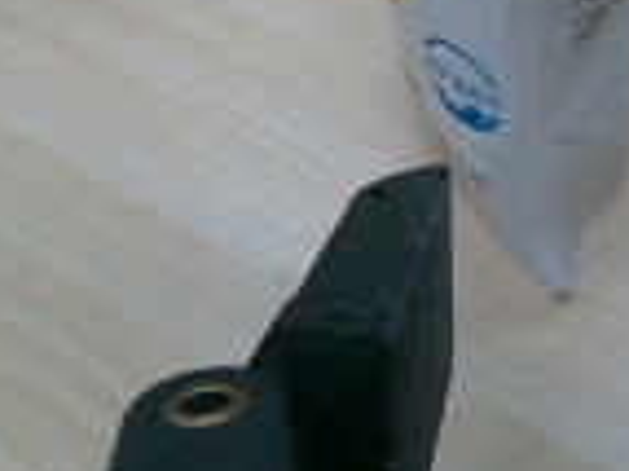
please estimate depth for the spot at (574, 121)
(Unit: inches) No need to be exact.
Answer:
6 inches or so.
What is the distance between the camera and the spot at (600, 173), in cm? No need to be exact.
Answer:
17 centimeters from the camera.
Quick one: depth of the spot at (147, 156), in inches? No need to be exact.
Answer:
About 8 inches.
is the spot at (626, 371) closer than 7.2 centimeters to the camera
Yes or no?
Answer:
No
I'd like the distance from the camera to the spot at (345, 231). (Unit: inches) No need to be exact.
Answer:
It's roughly 3 inches from the lens.
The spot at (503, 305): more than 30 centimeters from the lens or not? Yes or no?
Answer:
No
